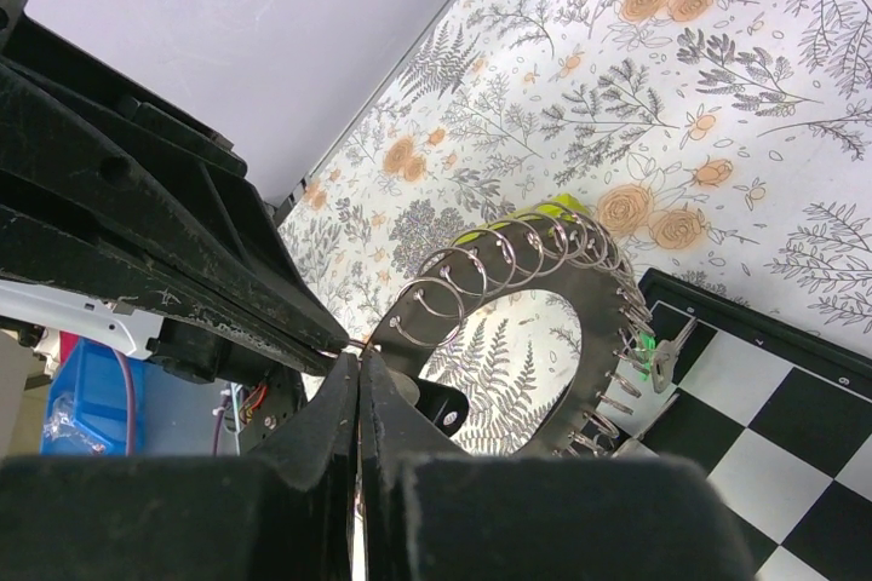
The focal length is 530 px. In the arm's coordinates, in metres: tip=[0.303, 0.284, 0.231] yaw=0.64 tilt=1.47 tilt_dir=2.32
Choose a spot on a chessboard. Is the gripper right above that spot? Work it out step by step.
Chessboard: pixel (759, 412)
Where the gripper would land: (667, 478)
Gap right in the image ≈ 0.055 m
Gap up in the image ≈ 0.019 m
Image right, in the arm's axes = (cos(yaw), sin(yaw)) = (cos(0.64), sin(0.64)) = (0.802, 0.597)
Image up, in the arm's axes = (-sin(yaw), cos(yaw)) = (-0.597, 0.802)
Move = gap right · image right + gap up · image up = 0.055 · (0.802, 0.597) + 0.019 · (-0.597, 0.802) = (0.033, 0.048) m
Target = tip + move = (0.303, 0.284) + (0.033, 0.048) = (0.336, 0.332) m
Distance to move = √(0.033² + 0.048²) = 0.058 m
Lined up (within 0.02 m)? 0.058 ≥ 0.02, so no
